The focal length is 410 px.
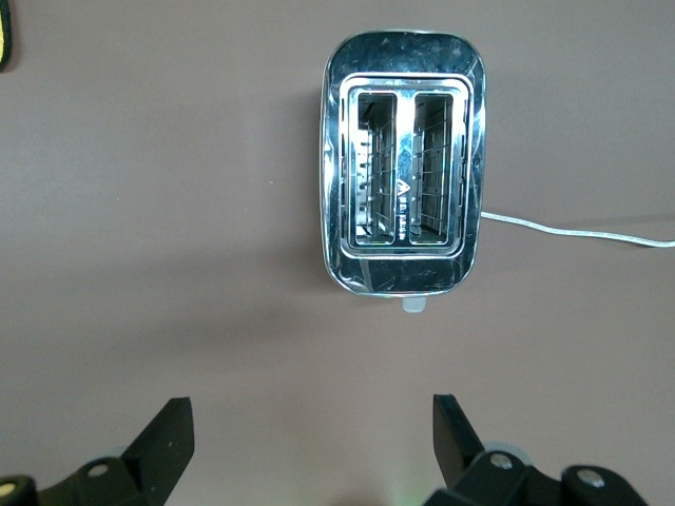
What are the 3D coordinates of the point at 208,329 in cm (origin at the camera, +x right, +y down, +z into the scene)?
(-19.0, 10.8, 58.7)

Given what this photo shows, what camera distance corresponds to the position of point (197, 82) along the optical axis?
1.731ft

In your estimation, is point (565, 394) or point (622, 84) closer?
point (622, 84)

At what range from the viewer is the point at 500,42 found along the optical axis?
52.9 centimetres

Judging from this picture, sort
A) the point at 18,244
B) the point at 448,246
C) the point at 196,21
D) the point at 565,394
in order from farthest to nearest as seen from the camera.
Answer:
the point at 565,394 > the point at 18,244 > the point at 196,21 > the point at 448,246

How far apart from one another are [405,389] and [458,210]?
1.088ft

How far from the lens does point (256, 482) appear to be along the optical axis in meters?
0.633

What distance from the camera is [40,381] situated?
592 mm

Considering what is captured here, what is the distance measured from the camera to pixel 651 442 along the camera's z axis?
0.639m

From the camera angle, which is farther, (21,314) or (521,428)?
(521,428)

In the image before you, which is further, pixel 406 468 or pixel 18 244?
pixel 406 468

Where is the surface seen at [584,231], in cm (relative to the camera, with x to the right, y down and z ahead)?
(34.8, -3.3, 57.6)

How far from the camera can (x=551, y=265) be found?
58.4 cm

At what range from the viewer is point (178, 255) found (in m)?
0.566

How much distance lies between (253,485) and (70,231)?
1.526 ft

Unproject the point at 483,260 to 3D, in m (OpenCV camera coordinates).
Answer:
(0.204, 0.009, 0.580)

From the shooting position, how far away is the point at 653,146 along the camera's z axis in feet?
1.829

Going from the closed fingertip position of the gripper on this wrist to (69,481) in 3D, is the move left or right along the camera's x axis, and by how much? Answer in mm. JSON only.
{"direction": "left", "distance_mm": 57}

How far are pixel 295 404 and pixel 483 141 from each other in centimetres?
45.0

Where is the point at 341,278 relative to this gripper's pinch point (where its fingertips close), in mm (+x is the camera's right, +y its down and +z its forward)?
(12, -36, 232)

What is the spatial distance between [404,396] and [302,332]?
184 mm

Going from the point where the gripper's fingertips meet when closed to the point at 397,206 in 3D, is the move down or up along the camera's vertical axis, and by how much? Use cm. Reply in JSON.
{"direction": "up", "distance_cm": 10.5}

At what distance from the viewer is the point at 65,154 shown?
538 mm

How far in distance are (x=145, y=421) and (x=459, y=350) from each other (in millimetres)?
482

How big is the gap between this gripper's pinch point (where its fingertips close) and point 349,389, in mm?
468

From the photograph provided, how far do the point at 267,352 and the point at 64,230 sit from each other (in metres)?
0.326

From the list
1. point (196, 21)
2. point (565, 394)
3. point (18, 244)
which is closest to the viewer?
point (196, 21)
